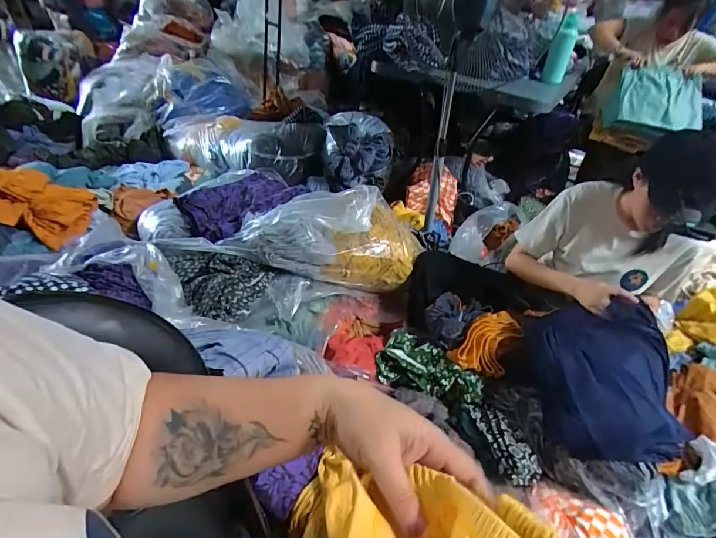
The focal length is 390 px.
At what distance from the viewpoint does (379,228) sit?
1284 millimetres

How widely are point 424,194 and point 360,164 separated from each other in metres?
0.38

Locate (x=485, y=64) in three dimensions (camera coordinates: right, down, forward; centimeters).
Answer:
(44.5, -71.6, 136.9)

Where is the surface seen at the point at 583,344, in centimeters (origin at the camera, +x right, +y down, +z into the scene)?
(54.7, 18.3, 94.9)

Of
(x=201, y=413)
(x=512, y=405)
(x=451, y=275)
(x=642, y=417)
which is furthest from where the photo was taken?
(x=451, y=275)

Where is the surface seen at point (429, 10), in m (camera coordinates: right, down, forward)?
(0.263, -0.951, 1.442)

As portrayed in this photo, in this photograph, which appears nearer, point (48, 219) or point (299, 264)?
point (299, 264)

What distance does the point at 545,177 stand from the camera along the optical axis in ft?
7.18

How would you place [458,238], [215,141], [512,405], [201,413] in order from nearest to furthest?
1. [201,413]
2. [512,405]
3. [458,238]
4. [215,141]

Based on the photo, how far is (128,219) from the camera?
4.917 ft

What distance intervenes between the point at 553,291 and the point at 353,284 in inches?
23.39

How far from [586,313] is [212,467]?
3.267 ft

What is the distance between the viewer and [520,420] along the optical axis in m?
1.02

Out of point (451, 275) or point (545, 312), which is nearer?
point (545, 312)

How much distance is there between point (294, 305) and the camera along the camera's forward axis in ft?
3.94

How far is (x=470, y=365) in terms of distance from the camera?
1.05 meters

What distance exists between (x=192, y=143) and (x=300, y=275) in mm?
1391

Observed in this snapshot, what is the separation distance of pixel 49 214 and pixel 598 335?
1773 millimetres

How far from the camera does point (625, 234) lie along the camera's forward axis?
107.9cm

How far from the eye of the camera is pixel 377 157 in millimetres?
1764

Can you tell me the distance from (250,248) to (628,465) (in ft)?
3.41

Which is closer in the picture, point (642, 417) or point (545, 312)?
point (642, 417)

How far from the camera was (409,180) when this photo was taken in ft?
6.47
